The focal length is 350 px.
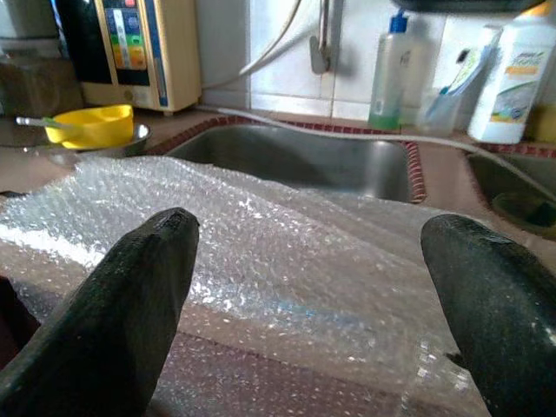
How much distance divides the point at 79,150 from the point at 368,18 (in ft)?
1.83

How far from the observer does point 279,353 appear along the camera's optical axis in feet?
0.89

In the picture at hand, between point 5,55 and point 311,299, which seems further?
point 5,55

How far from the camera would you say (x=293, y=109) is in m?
0.78

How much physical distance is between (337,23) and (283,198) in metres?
0.49

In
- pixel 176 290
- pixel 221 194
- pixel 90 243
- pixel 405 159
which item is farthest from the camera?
pixel 405 159

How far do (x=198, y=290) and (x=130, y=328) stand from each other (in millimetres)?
219

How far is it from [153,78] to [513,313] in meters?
0.71

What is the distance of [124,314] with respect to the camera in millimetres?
61

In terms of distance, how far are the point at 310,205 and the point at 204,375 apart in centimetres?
20.5

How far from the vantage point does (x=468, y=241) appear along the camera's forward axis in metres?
0.08

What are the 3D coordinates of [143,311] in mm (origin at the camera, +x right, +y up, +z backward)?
(-25, -20, -66)

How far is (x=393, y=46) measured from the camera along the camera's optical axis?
2.011 ft

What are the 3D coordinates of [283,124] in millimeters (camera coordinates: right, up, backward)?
(15, 161, -703)

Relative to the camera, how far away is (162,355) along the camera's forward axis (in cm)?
7.7

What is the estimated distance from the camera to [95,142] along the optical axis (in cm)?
48.1

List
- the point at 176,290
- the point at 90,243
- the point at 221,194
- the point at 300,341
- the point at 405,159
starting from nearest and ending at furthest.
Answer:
the point at 176,290 → the point at 300,341 → the point at 90,243 → the point at 221,194 → the point at 405,159

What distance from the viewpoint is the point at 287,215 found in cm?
32.5

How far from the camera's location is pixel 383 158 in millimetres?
651

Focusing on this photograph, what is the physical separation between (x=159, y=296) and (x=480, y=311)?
6.9 cm

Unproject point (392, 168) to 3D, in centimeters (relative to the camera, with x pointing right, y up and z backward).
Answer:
(21.2, 6.7, -63.5)

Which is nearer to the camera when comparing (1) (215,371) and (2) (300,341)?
(2) (300,341)

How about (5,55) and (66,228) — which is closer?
(66,228)
